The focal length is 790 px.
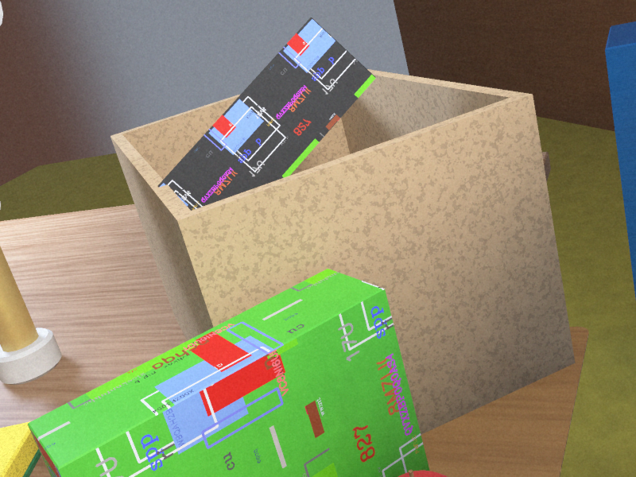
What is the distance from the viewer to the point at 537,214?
57.8 centimetres

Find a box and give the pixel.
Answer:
[273, 120]

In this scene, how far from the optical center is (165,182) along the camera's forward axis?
0.58m

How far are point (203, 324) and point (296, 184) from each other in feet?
0.45

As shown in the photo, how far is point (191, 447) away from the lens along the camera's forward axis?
42.0 cm

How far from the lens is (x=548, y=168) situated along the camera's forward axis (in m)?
1.11

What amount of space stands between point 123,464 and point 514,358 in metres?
0.32

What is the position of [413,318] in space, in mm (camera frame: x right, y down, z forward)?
(68, 57, 564)

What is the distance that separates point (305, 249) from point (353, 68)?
0.16 m

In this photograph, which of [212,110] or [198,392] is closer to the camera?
[198,392]

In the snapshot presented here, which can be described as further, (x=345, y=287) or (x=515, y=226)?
(x=515, y=226)

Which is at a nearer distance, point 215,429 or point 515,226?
point 215,429

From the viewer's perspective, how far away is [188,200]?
57.9 cm

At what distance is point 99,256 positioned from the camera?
119.5 cm

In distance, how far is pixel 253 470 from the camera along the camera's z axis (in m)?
0.44

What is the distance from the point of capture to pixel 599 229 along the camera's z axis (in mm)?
2765

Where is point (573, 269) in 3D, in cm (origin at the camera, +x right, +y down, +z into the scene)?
(81.8, 10.0, 253.7)

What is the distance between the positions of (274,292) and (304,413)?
94 millimetres
